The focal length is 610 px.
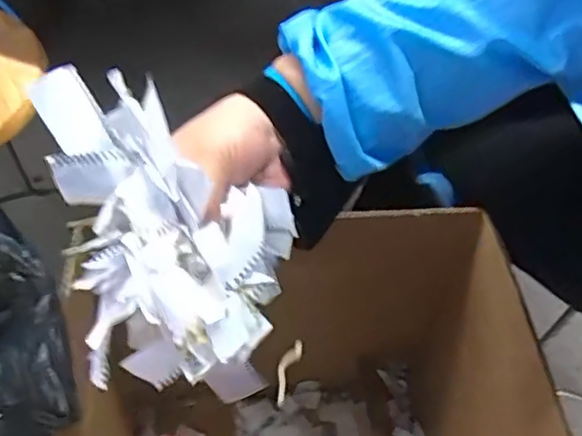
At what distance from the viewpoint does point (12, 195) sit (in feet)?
3.733

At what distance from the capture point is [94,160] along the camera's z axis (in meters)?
0.322

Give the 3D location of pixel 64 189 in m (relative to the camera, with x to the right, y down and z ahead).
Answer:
(-0.124, -0.015, 0.332)

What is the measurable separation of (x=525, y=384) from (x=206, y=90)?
4.629 ft

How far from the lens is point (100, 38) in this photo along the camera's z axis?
61.66 inches

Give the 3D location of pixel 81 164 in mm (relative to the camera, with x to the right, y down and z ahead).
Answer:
(-112, -28, 324)

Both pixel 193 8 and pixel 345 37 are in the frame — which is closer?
pixel 345 37

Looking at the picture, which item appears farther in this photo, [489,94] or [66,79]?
[489,94]

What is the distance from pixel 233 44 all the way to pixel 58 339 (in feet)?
4.610

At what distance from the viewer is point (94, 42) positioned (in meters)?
1.563

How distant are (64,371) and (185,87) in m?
1.353

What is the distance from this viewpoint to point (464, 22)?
1.167 ft

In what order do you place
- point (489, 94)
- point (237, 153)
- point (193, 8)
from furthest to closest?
point (193, 8), point (489, 94), point (237, 153)

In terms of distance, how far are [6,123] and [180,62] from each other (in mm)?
1095

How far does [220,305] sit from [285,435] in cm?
61.9

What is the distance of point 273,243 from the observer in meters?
0.359

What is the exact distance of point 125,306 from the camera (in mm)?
307

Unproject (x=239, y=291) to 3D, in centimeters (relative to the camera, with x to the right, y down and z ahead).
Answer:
(-2.8, 4.0, 33.0)

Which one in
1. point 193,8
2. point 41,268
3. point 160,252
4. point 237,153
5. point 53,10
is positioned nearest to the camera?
point 160,252

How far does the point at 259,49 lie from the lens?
1.774 m

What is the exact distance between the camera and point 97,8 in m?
1.523
